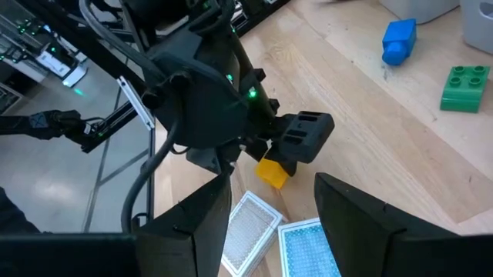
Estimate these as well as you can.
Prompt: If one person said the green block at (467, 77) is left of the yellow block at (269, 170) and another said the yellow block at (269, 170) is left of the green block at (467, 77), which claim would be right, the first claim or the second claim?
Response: the second claim

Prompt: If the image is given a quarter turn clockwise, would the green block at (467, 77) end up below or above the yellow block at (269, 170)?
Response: below

